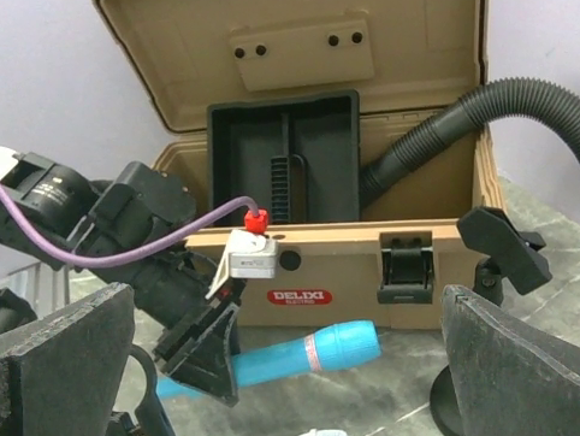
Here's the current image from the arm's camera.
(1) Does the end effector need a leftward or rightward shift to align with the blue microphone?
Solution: Right.
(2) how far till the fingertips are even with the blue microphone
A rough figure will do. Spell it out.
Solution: Six inches.
